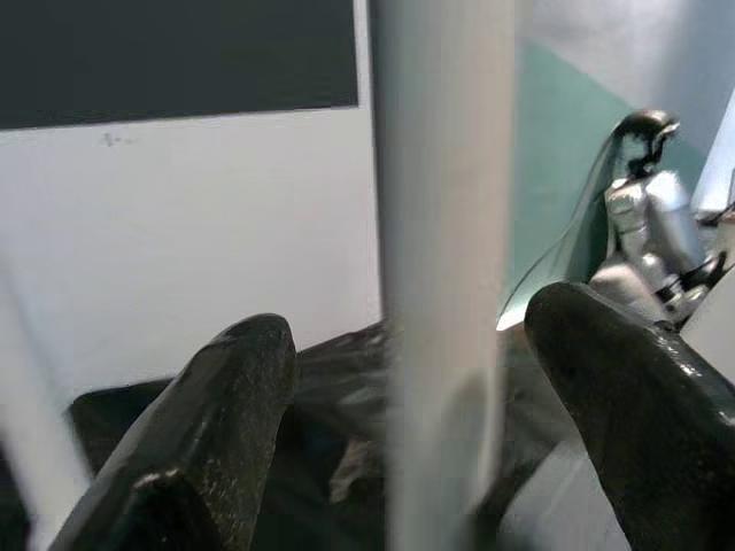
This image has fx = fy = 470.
1. What's the z-distance of the surface at (543,293) from the camera in m? Just the number.
0.106
2. Let me know the depth of the surface at (473,470). (in m) Just the number.
0.123
3. What's the camera's distance to the surface at (267,421) in m? Just the number.
0.083
